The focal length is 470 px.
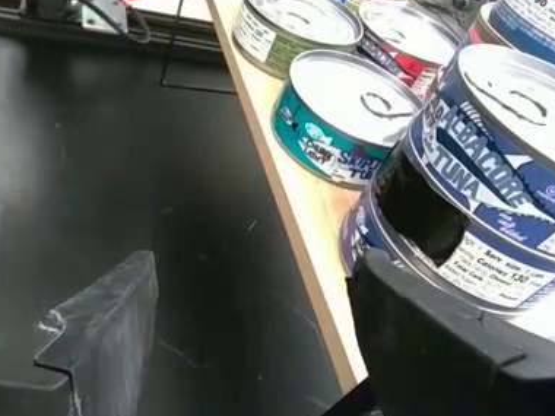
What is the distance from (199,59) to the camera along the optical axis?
0.563m

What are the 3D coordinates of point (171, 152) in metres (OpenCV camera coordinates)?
(-0.102, -0.053, 0.446)

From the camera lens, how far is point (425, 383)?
0.079 meters

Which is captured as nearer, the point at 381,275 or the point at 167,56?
the point at 381,275

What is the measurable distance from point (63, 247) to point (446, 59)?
1.003ft

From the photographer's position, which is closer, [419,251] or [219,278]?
[419,251]

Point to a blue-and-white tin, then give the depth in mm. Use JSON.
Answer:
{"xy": [525, 186], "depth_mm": 154}

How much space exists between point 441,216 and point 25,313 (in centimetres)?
26.0

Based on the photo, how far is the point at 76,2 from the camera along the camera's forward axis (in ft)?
1.611

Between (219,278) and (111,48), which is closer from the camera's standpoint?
(219,278)

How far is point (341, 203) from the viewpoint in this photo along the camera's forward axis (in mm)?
251

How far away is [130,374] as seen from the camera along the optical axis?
0.268ft

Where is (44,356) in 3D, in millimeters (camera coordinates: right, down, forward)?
(-30, 19, 59)

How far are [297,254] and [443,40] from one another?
0.759 ft

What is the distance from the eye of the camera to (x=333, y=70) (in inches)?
11.11

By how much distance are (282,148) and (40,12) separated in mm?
380

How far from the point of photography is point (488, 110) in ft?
0.515

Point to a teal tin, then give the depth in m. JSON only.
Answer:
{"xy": [358, 114], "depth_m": 0.260}

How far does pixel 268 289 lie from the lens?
1.254ft
